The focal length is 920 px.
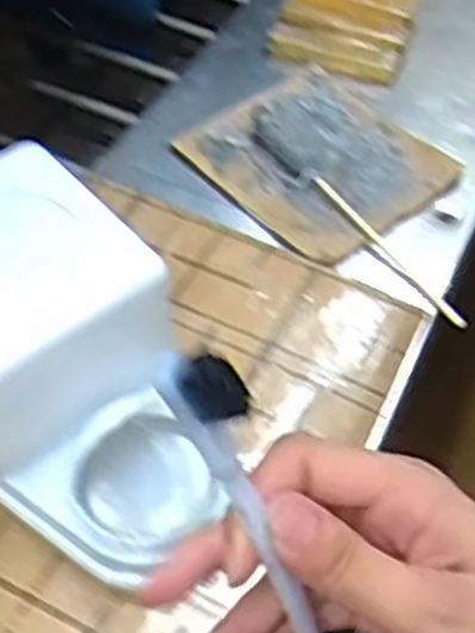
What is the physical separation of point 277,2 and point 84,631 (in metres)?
0.481

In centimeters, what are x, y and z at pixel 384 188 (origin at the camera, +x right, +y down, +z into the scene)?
(9.6, -8.4, 59.4)

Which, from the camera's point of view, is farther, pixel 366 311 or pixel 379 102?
pixel 379 102

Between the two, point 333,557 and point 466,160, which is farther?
point 466,160

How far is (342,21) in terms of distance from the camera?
0.679 m

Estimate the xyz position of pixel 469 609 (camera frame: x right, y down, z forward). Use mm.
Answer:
(68, 84, 274)

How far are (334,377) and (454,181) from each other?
18.4 centimetres

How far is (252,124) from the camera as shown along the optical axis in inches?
23.95

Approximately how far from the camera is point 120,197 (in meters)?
0.574

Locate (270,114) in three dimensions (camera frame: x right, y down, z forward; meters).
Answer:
(0.022, -0.135, 0.606)

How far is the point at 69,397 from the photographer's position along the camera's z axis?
0.420 meters

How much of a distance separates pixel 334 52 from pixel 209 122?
0.126 m

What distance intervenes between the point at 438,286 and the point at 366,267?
44 mm

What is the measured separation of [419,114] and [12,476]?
39.0 cm

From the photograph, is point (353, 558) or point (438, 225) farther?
point (438, 225)

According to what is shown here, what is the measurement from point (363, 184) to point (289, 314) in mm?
130

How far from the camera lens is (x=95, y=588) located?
0.417 m

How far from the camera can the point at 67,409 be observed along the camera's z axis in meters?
0.420

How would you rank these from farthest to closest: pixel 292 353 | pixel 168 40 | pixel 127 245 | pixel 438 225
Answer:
pixel 168 40
pixel 438 225
pixel 292 353
pixel 127 245

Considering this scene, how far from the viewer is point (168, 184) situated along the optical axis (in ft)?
1.930

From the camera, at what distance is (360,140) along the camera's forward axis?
0.617m

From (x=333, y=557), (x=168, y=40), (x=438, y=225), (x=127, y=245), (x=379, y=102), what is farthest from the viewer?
(x=168, y=40)

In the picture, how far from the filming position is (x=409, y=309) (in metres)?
0.530
